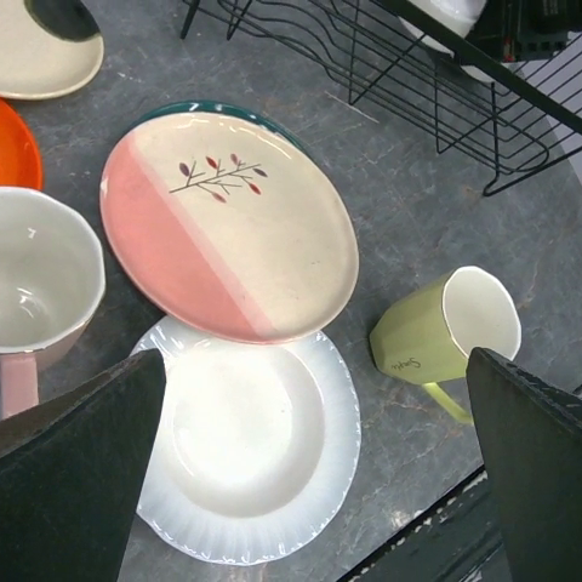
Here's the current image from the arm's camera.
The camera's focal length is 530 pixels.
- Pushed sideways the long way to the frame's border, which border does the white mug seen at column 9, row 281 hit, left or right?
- Right
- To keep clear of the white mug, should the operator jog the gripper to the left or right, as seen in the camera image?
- Right
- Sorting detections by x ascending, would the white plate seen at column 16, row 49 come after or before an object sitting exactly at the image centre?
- Before
